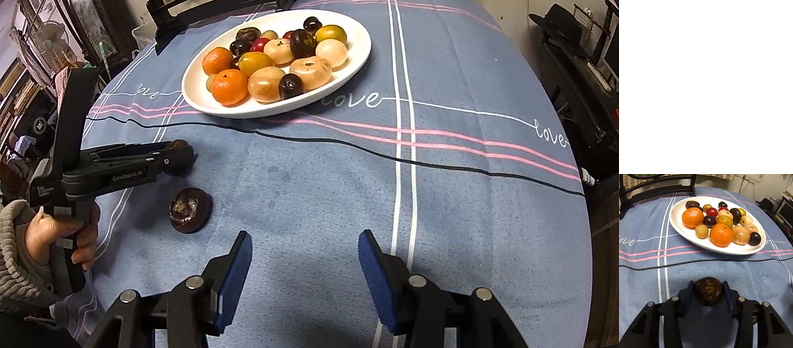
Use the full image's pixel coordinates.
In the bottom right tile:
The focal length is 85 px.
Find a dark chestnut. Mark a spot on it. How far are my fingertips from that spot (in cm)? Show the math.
Where the fingertips would meet: pixel (708, 283), depth ≈ 13.1 cm
Dark chestnut: pixel (708, 292), depth ≈ 10.3 cm
Ahead = object depth − fingertip depth = 10.3 − 13.1 = -2.8 cm
Right of the fingertips ≈ 0.0 cm
Down from the fingertips ≈ 0.5 cm
Total distance = √(ahead² + right² + down²) = √((-2.8)² + 0.0² + 0.5²) = 2.8 cm
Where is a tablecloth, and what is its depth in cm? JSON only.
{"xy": [638, 270], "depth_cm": 11.4}
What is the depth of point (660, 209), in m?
0.212
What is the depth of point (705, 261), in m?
0.148
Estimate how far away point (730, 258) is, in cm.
16.1
